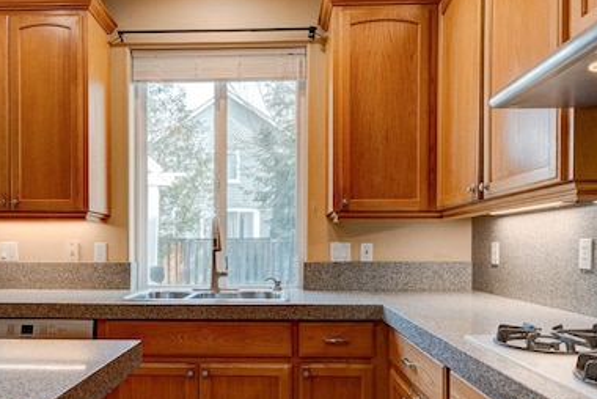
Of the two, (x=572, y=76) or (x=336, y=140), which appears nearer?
(x=572, y=76)

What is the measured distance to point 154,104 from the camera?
296cm

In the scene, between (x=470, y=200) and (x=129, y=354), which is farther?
(x=470, y=200)

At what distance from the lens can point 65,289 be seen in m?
2.68

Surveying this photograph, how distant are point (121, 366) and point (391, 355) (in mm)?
1374

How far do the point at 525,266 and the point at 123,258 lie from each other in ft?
6.37

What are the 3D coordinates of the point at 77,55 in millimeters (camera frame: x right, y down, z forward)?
(-1057, -681, 2522)

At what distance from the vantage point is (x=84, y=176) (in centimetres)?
247

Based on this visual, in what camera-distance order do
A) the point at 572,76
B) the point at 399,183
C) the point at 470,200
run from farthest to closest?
the point at 399,183, the point at 470,200, the point at 572,76

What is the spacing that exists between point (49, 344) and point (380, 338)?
1462 millimetres

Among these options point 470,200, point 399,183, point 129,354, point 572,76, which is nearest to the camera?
point 129,354

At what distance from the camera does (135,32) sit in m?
2.85

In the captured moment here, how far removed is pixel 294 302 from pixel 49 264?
4.62ft

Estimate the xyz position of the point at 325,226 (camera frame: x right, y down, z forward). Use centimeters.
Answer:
(14, 15, 281)

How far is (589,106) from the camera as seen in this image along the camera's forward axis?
145 centimetres

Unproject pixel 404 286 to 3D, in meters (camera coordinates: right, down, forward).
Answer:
(0.55, 0.46, 2.76)

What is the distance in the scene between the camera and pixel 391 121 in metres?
2.54

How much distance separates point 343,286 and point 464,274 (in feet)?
2.05

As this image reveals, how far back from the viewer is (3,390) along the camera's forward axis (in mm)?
711

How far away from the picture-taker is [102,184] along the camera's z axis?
106 inches

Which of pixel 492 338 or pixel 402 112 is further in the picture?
pixel 402 112

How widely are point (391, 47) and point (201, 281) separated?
1.54 metres

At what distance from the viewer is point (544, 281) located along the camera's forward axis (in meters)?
2.09
